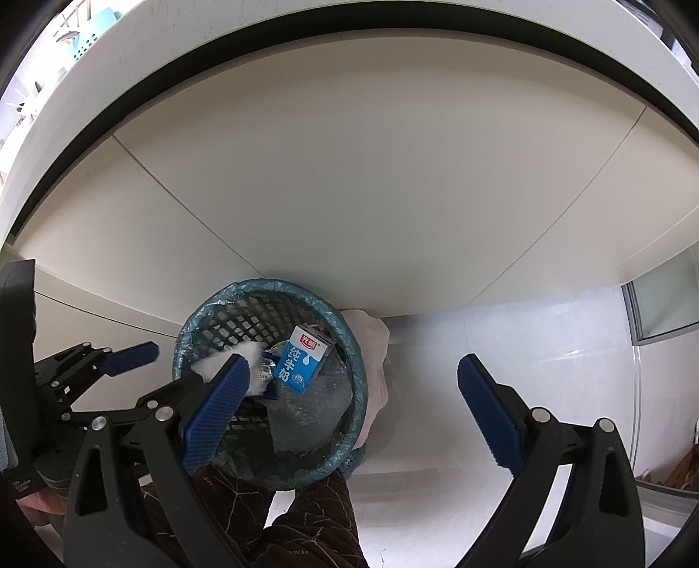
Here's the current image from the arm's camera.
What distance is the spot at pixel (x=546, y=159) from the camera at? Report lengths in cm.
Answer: approximately 15.3cm
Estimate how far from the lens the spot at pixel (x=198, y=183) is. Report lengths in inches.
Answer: approximately 6.7in
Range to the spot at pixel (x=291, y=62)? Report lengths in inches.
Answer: approximately 3.7in
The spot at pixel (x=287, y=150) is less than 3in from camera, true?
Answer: nope
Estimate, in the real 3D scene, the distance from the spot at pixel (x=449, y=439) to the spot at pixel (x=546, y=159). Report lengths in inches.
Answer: approximately 31.2in
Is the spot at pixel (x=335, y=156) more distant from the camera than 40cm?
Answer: nope
